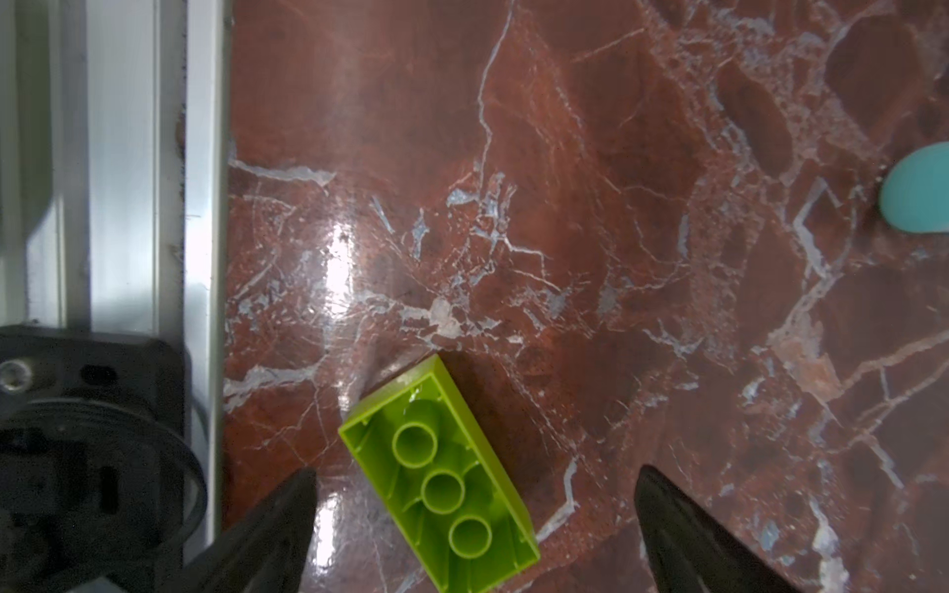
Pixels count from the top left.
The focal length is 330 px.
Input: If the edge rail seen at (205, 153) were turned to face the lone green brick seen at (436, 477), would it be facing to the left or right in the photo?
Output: right
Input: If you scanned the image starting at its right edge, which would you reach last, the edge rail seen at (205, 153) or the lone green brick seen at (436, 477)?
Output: the edge rail
